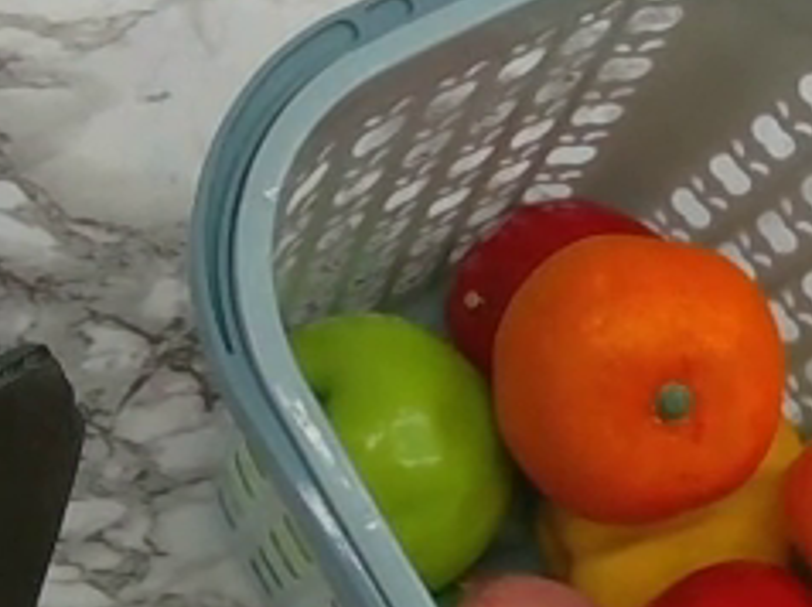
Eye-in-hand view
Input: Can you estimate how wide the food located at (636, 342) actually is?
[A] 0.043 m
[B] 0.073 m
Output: B
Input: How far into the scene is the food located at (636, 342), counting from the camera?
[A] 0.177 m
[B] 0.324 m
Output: B
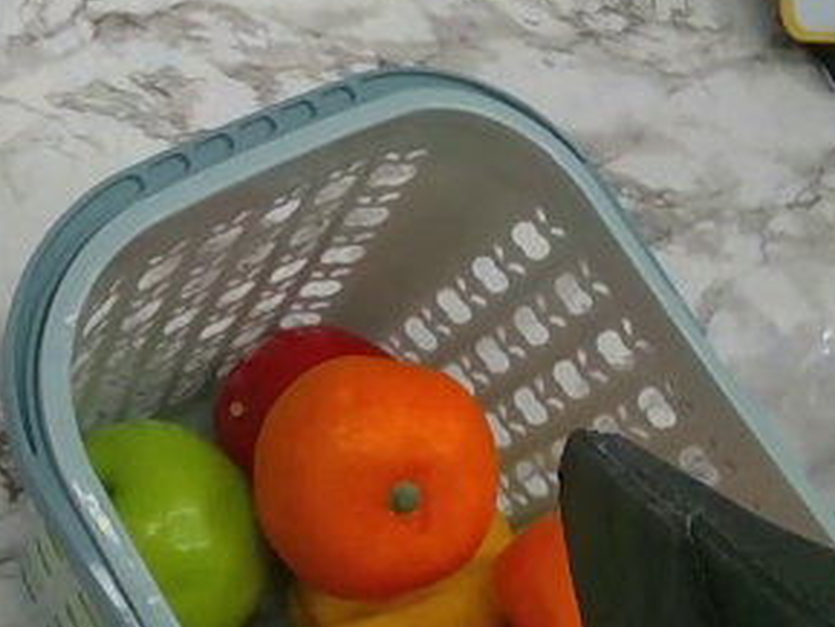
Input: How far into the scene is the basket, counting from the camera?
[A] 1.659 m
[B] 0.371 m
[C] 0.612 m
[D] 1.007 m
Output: B
